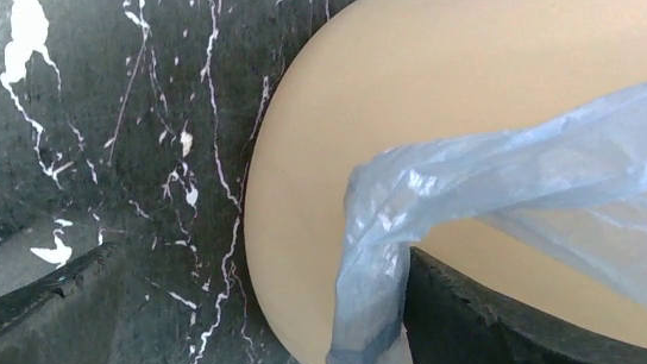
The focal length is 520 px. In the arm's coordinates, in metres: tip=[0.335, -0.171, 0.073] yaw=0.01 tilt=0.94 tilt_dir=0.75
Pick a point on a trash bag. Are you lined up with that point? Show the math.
Trash bag: at (633, 186)
Where the gripper would land if it went straight down: (143, 207)
Error right in the picture ≈ 0.041 m
Error up in the picture ≈ 0.029 m
Picture right, in the arm's axes = (cos(yaw), sin(yaw)) = (cos(0.01), sin(0.01)) = (1.000, 0.010)
Picture up, in the arm's axes = (-sin(yaw), cos(yaw)) = (-0.010, 1.000)
Move = error right × picture right + error up × picture up = 0.041 × (1.000, 0.010) + 0.029 × (-0.010, 1.000) = (0.041, 0.029) m
New position = tip + move = (0.335, -0.171) + (0.041, 0.029) = (0.376, -0.142) m
Distance to move = √(0.041² + 0.029²) = 0.050 m
Lined up (within 0.02 m)? 0.050 ≥ 0.02, so no
